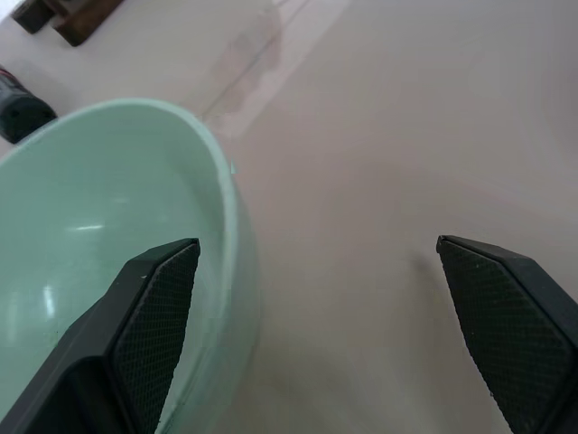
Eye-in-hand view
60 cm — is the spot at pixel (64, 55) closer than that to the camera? Yes
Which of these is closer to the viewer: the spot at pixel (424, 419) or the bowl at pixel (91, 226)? The spot at pixel (424, 419)
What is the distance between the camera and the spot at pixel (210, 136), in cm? 11.1 cm
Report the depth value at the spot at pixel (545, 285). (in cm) 6.7 cm
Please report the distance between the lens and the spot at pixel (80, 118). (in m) 0.141 m
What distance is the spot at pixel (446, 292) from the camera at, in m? 0.107 m
